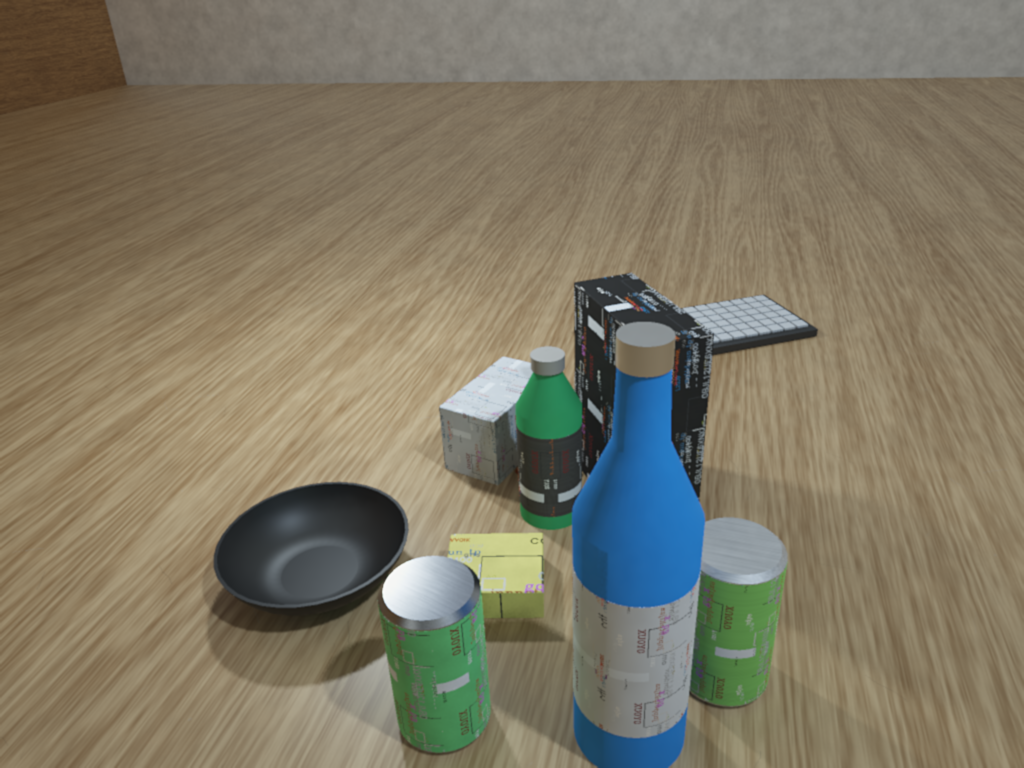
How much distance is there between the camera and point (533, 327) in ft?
3.722

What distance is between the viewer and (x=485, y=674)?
1.741 feet

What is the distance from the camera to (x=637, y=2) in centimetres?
304.9

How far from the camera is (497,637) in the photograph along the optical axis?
0.623 meters

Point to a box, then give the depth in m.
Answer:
(484, 422), 0.771 m

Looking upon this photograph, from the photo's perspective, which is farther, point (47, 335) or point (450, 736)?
point (47, 335)

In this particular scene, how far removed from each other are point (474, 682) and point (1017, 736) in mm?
365

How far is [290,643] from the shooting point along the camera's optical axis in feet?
2.057

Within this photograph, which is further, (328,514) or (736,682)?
(328,514)

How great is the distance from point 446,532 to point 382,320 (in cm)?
51.6

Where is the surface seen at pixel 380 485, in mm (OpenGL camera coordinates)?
(-135, -104, -810)

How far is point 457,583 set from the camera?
1.654ft

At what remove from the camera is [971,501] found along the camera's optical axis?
2.450ft

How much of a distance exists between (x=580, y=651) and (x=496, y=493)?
0.312m

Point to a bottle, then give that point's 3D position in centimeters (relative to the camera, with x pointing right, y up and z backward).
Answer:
(636, 571), at (6.8, -10.2, -42.9)

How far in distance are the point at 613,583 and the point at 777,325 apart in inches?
28.45

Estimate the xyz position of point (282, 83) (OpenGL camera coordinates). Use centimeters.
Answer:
(-103.4, 135.3, -355.1)

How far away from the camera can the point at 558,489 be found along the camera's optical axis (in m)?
0.715
